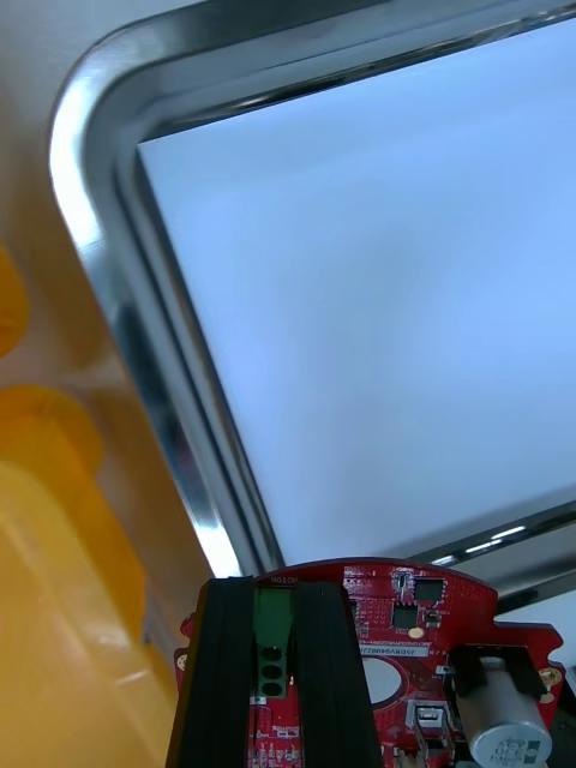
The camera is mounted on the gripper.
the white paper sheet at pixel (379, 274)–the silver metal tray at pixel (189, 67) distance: 97 mm
